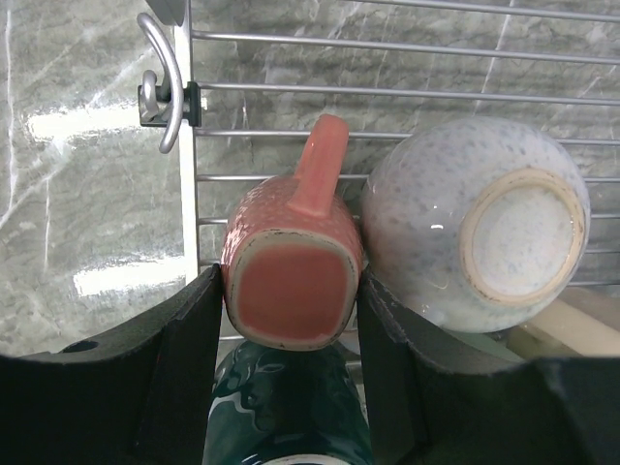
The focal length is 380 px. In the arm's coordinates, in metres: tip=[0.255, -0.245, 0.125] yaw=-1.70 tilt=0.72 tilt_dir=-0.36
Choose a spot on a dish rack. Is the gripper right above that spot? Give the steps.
Dish rack: pixel (177, 96)
Where the gripper would land: (293, 280)
Gap right in the image ~ -0.040 m
Gap up in the image ~ 0.066 m
Image right, in the arm's axes = (cos(yaw), sin(yaw)) = (cos(-1.70), sin(-1.70)) = (-0.129, -0.992)
Image up, in the arm's axes = (-sin(yaw), cos(yaw)) = (0.992, -0.129)
Move = gap right * image right + gap up * image up = -0.040 * (-0.129, -0.992) + 0.066 * (0.992, -0.129) = (0.071, 0.031) m
Target = tip + move = (0.255, -0.245) + (0.071, 0.031) = (0.326, -0.214) m
Distance to move = sqrt(0.071**2 + 0.031**2) = 0.077 m
Lined up (within 0.02 m)? 0.077 >= 0.02, so no
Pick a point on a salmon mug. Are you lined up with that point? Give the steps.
Salmon mug: pixel (292, 256)
Where the gripper would land: (293, 280)
Gap right in the image ~ -0.003 m
Gap up in the image ~ 0.014 m
Image right, in the arm's axes = (cos(yaw), sin(yaw)) = (cos(-1.70), sin(-1.70)) = (-0.129, -0.992)
Image up, in the arm's axes = (-sin(yaw), cos(yaw)) = (0.992, -0.129)
Move = gap right * image right + gap up * image up = -0.003 * (-0.129, -0.992) + 0.014 * (0.992, -0.129) = (0.014, 0.001) m
Target = tip + move = (0.255, -0.245) + (0.014, 0.001) = (0.269, -0.244) m
Distance to move = sqrt(0.014**2 + 0.001**2) = 0.014 m
Lined up (within 0.02 m)? 0.014 < 0.02, so yes
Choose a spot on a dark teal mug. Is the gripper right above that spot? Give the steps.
Dark teal mug: pixel (287, 409)
Where the gripper would land: (293, 280)
Gap right in the image ~ -0.001 m
Gap up in the image ~ -0.059 m
Image right, in the arm's axes = (cos(yaw), sin(yaw)) = (cos(-1.70), sin(-1.70)) = (-0.129, -0.992)
Image up, in the arm's axes = (-sin(yaw), cos(yaw)) = (0.992, -0.129)
Move = gap right * image right + gap up * image up = -0.001 * (-0.129, -0.992) + (-0.059) * (0.992, -0.129) = (-0.058, 0.009) m
Target = tip + move = (0.255, -0.245) + (-0.058, 0.009) = (0.197, -0.236) m
Distance to move = sqrt((-0.058)**2 + 0.009**2) = 0.059 m
Lined up (within 0.02 m)? 0.059 >= 0.02, so no
